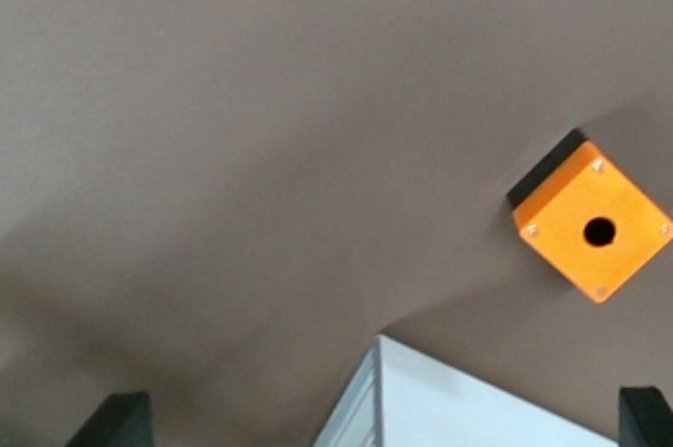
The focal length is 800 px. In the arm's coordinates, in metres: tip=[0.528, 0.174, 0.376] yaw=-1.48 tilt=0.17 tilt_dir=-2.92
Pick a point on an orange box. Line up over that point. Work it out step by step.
Orange box: at (581, 214)
Spot straight below the gripper: (402, 46)
Offset right in the image: about 0.111 m
Offset up in the image: about -0.098 m
Image right, in the arm's axes = (cos(yaw), sin(yaw)) = (cos(-1.48), sin(-1.48)) = (0.091, -0.996)
Image up, in the arm's axes = (-sin(yaw), cos(yaw)) = (0.996, 0.091)
Move = offset right * image right + offset up * image up = 0.111 * (0.091, -0.996) + (-0.098) * (0.996, 0.091) = (-0.088, -0.119) m
Goal = tip + move = (0.528, 0.174) + (-0.088, -0.119) = (0.440, 0.055) m
Distance to move = sqrt((-0.088)^2 + (-0.119)^2) = 0.148 m
Lined up already (within 0.02 m)? 0.148 >= 0.02, so no
